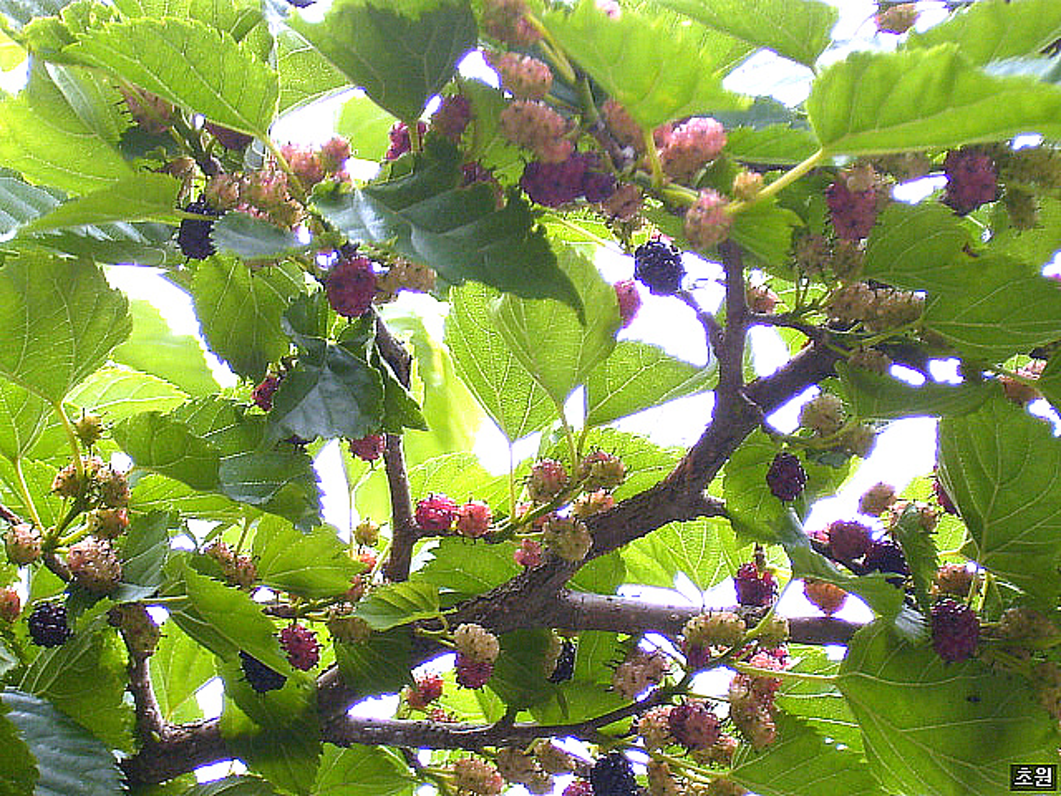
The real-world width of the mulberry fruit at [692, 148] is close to 1.2 centimetres.
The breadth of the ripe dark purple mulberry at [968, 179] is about 1.3 centimetres.
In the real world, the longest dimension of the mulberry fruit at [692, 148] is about 1.8 centimetres.
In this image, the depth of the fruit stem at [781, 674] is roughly 52.7 centimetres.
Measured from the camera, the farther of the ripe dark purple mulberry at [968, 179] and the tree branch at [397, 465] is the tree branch.
